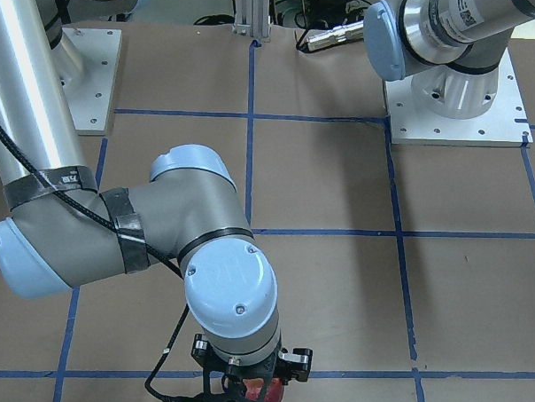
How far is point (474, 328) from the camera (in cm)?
90.5
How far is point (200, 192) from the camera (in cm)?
56.7
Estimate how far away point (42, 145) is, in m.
0.539
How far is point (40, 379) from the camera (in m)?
0.836
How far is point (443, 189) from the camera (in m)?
1.030
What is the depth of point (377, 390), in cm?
85.0
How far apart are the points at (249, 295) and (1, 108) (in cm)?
26.9
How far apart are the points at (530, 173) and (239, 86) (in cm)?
53.4
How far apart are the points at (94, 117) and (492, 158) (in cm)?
69.2
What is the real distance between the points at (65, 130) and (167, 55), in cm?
67.0
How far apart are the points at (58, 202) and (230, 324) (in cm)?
18.4
